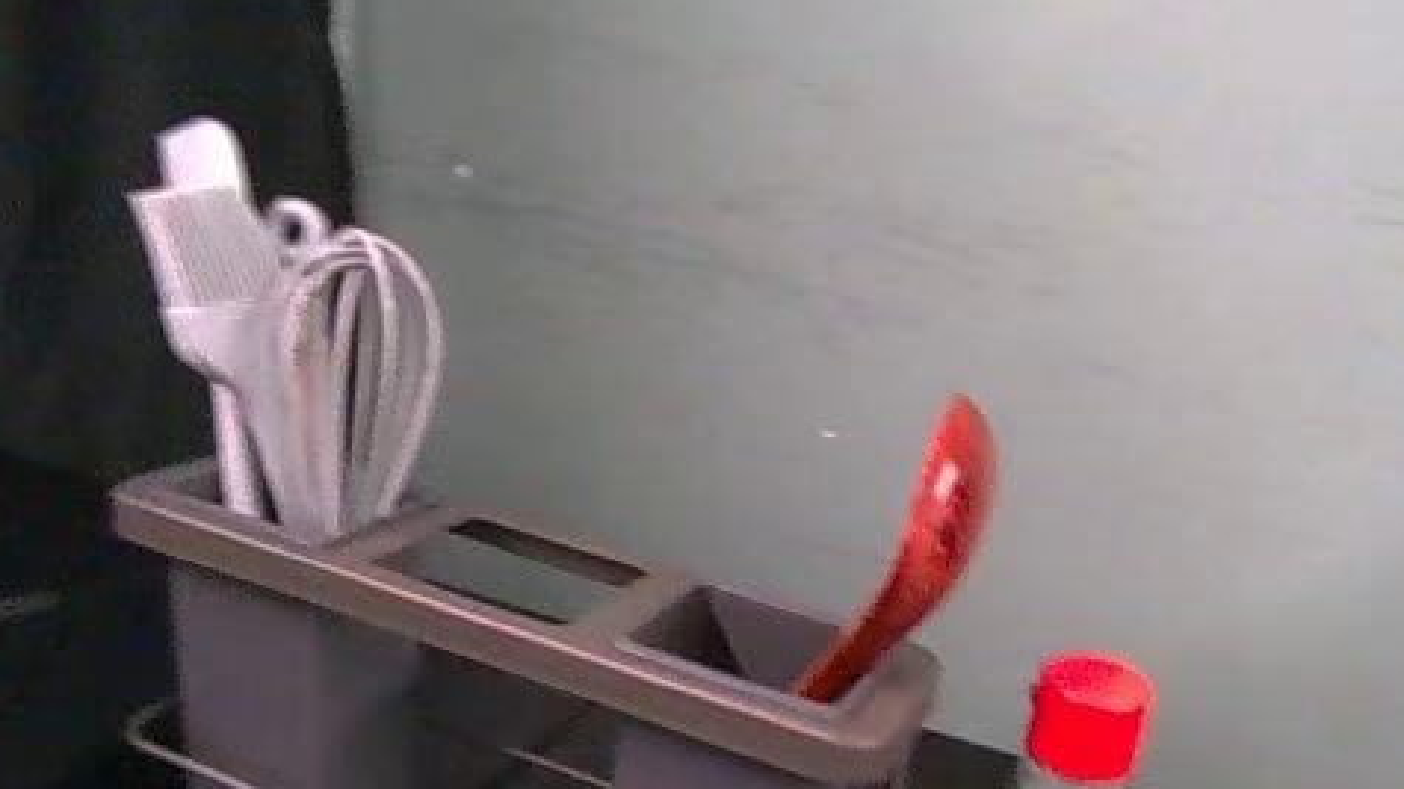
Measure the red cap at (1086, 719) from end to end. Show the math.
Actual size ≈ 3.1 cm
Edge pixels: (1070, 777), (1104, 658)
Apparent size = sqrt((1104 - 1070)^2 + (777 - 658)^2) = 124 px
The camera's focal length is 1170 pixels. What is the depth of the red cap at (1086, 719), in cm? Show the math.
Distance from the camera = focal length * actual size / apparent size = 1170 * 3.1 / 124 = 29.2 cm
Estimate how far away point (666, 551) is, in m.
0.95
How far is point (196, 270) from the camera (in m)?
0.30
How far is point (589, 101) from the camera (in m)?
0.85
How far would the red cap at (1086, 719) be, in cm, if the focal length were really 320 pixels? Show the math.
Distance from the camera = focal length * actual size / apparent size = 320 * 3.1 / 124 = 8.0 cm
